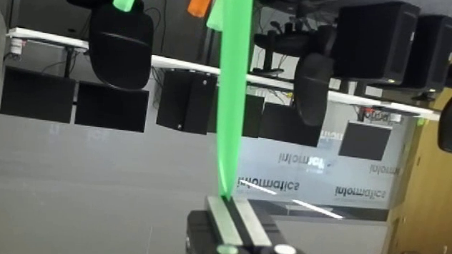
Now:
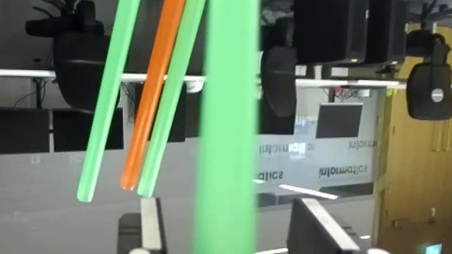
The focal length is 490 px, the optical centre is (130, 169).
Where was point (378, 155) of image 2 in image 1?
[398, 184]
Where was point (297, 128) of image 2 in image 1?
[321, 142]
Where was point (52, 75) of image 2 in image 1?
[85, 47]
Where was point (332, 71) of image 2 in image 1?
[367, 90]
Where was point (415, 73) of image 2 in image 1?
out of view
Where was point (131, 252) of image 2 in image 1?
on the gripper
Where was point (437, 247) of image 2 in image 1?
out of view
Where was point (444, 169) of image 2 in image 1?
out of view
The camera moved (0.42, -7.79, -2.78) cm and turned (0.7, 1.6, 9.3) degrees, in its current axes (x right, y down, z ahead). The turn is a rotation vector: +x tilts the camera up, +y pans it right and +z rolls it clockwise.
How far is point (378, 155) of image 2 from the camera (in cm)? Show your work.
Match in image 1: (398, 184)
Lens distortion: small
Corrected for the turn = (398, 184) rotated by (-0.7, -1.6, -9.3) degrees = (380, 148)
Parallax in y = 148 - 155 = -7 px, too small to triangulate
Depth: about 503.8 cm
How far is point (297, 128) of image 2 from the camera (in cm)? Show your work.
Match in image 1: (321, 142)
Lens distortion: small
Corrected for the turn = (321, 142) rotated by (-0.7, -1.6, -9.3) degrees = (299, 119)
Parallax in y = 119 - 128 = -9 px, too small to triangulate
Depth: about 453.5 cm
